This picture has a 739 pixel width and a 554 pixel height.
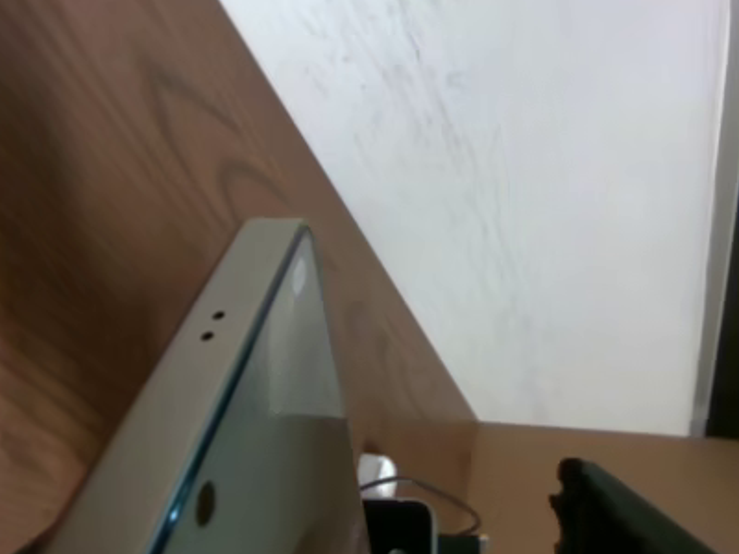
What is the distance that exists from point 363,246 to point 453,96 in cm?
24.6

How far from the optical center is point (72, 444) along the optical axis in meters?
0.354

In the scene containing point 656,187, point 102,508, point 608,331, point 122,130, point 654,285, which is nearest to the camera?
point 102,508

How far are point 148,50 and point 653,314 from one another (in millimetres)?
606

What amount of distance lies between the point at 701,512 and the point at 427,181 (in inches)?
27.76

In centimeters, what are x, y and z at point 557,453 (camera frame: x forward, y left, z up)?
(104.5, -33.1, -31.1)

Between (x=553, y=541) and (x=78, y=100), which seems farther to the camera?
(x=553, y=541)

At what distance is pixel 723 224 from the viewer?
1.937 ft

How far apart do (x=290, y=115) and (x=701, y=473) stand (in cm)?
84.0

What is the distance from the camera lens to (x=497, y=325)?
820 mm

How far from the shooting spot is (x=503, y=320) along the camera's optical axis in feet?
2.626

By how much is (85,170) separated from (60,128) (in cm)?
2.8

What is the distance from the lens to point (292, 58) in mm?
506

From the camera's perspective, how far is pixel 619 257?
2.064ft

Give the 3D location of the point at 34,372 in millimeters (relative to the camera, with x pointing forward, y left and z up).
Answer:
(333, 184, -52)

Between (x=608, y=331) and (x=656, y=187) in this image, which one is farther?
(x=608, y=331)

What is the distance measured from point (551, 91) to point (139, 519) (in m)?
0.471

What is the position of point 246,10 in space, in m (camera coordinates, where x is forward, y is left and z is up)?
(0.475, 0.096, 0.210)

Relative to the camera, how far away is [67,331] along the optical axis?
0.352 meters

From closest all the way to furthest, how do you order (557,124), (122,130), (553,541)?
(122,130) → (557,124) → (553,541)

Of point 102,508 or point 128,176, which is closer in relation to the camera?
point 102,508

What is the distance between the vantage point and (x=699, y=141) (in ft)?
1.566

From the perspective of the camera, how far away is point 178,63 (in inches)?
17.04
